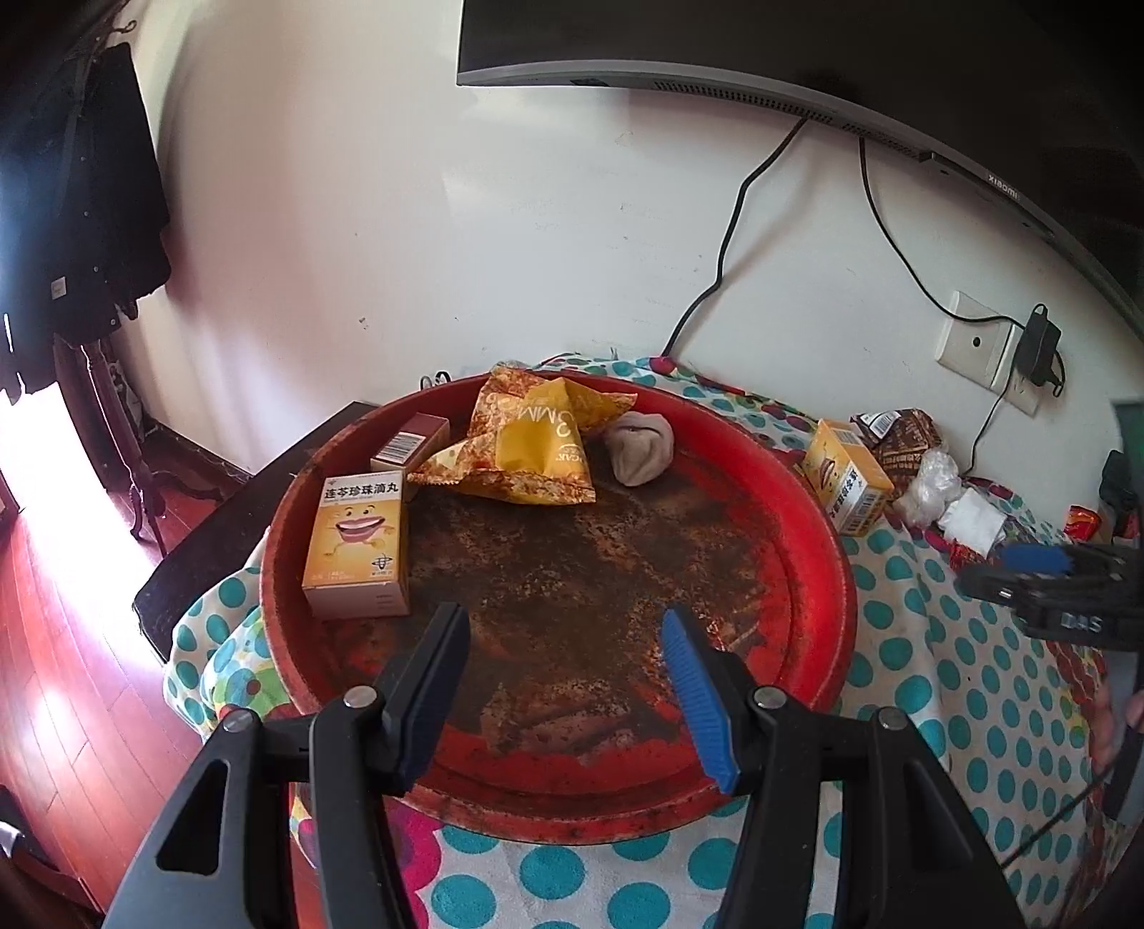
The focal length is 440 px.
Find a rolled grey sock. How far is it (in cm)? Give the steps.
Position in the image: (640, 447)
Edges: (609, 457), (673, 435)
Span in pixels = sqrt((673 - 609)^2 + (457 - 435)^2) = 68 px
Actual span: about 4.9 cm
Distance from the camera = focal length * actual span / span in pixels = 440 * 4.9 / 68 = 31.7 cm
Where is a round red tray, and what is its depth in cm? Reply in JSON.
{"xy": [809, 501], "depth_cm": 25.0}
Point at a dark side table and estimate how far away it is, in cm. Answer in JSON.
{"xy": [208, 544], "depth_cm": 40.5}
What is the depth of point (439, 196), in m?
0.427
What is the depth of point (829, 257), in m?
0.325
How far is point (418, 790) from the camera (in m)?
0.114
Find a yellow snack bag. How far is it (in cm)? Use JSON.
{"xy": [533, 444], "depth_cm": 25.4}
